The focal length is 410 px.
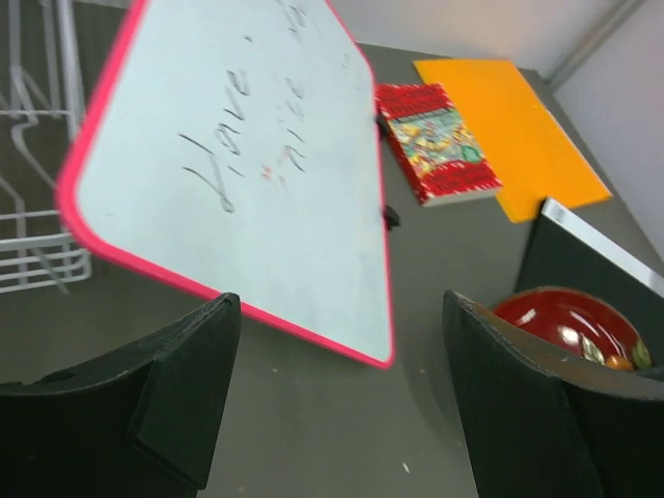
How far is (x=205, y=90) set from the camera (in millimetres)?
252

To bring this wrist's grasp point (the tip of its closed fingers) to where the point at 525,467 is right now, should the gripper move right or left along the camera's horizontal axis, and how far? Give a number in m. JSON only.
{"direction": "right", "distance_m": 0.037}

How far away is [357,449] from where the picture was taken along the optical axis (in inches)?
13.68

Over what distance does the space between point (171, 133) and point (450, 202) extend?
1.302ft

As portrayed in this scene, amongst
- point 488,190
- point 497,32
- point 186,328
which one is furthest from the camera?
point 497,32

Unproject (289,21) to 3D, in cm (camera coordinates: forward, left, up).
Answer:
(38.1, 4.5, 21.6)

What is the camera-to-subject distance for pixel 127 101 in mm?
199

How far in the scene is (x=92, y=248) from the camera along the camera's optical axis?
0.543 feet

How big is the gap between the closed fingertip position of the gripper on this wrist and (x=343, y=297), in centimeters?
18.0

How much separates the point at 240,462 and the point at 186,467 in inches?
9.61

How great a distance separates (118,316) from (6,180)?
162 mm

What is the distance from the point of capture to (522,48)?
2.481 ft

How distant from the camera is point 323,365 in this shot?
14.66 inches

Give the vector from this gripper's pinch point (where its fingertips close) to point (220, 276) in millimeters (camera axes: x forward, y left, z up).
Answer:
(71, 64, 5)

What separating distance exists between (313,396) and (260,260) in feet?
0.533

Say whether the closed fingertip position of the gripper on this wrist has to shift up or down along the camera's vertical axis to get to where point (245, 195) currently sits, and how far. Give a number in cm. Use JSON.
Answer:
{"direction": "up", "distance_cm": 5.3}

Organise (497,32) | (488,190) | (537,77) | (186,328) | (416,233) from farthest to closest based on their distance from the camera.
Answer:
1. (537,77)
2. (497,32)
3. (488,190)
4. (416,233)
5. (186,328)

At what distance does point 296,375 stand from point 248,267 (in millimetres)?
156

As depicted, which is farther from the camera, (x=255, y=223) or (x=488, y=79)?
(x=488, y=79)

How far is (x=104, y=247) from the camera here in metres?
0.169

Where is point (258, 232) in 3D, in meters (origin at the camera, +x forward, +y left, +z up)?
(0.258, 0.050, 0.011)

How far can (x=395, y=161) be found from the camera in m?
0.538

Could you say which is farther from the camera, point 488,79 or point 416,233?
point 488,79

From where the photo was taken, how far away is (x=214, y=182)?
0.236 meters

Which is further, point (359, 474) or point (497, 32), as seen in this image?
point (497, 32)

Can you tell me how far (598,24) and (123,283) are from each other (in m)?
0.892

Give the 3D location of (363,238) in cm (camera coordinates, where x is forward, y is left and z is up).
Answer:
(39.0, -2.5, 1.1)
